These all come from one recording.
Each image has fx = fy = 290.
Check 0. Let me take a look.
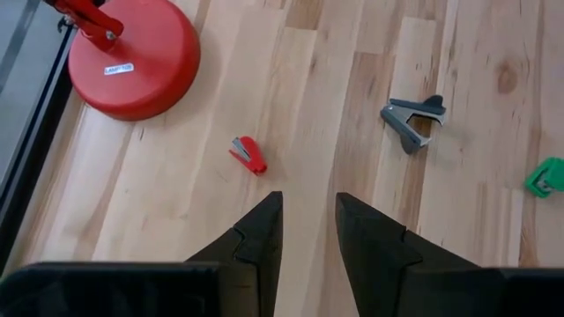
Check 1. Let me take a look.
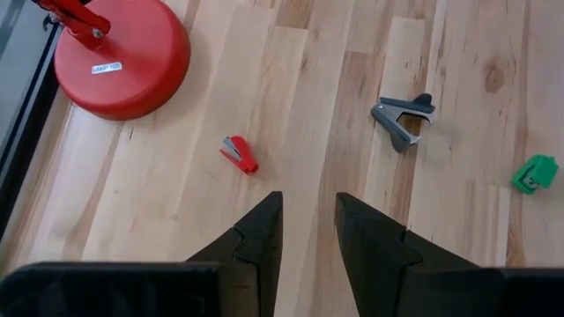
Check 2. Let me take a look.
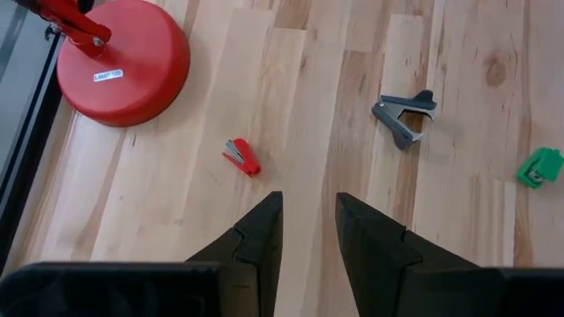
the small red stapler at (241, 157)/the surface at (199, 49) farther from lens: The surface at (199, 49).
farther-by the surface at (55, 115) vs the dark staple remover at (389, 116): 6.2 centimeters.
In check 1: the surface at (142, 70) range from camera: 29.8 centimeters.
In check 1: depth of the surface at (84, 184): 30.8 centimeters.
